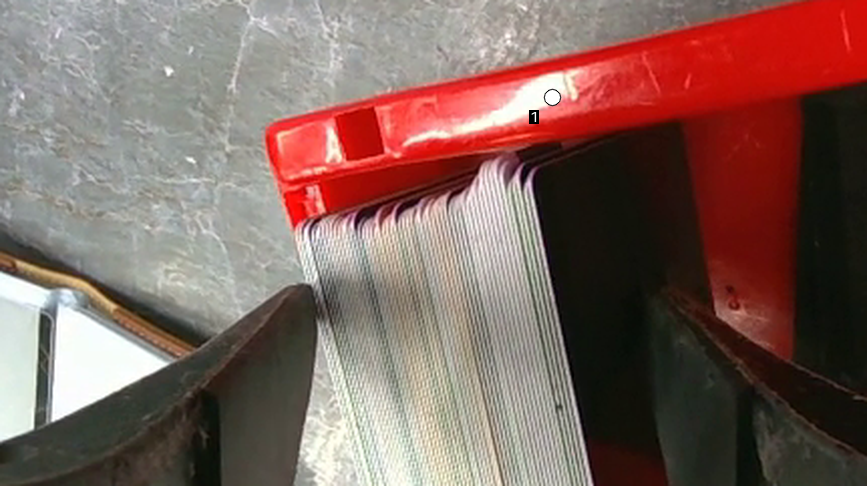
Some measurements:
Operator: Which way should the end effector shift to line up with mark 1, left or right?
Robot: Right
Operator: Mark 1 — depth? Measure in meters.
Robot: 0.099 meters
